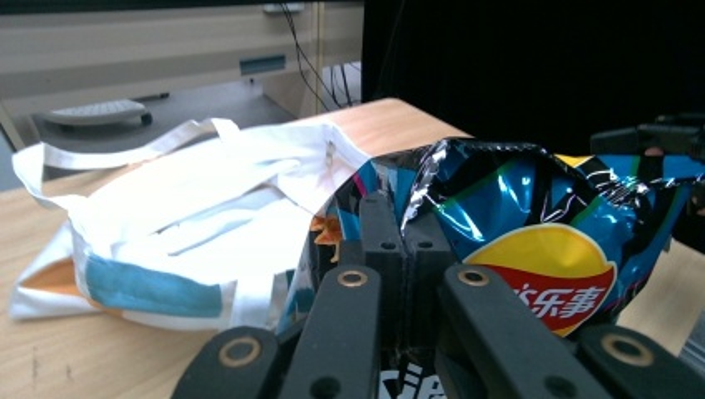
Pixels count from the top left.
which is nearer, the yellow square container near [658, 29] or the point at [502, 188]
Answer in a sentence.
I don't see any yellow square container in this image.
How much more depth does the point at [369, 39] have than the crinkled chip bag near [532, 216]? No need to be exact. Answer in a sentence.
The offset in depth of the point at [369, 39] relative to the crinkled chip bag near [532, 216] is 1.44 metres.
